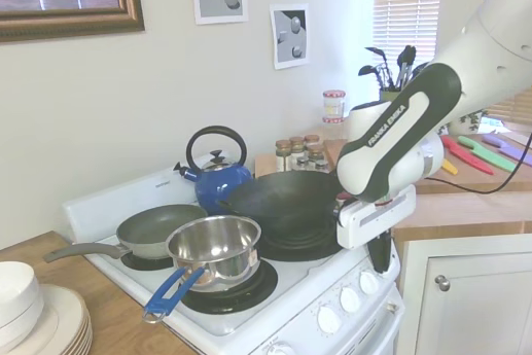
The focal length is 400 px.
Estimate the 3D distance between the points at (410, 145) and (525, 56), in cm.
15.6
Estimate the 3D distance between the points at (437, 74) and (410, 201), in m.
0.393
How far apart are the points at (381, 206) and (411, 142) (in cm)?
25.0
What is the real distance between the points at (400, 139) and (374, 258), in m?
0.364
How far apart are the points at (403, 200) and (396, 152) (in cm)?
29.4
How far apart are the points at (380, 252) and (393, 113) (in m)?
0.363
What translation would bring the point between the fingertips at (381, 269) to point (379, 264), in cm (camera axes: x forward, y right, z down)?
-1.6, -0.9, -1.2
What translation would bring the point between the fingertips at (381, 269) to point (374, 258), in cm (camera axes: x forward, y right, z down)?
-1.3, -1.9, -2.4
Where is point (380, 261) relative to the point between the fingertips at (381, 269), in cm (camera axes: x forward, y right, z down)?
-2.5, -1.0, -2.0
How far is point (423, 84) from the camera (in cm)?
48.9
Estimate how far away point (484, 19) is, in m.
0.442
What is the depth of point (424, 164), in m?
0.623
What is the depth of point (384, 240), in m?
0.806
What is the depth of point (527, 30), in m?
0.405
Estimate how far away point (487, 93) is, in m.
0.462
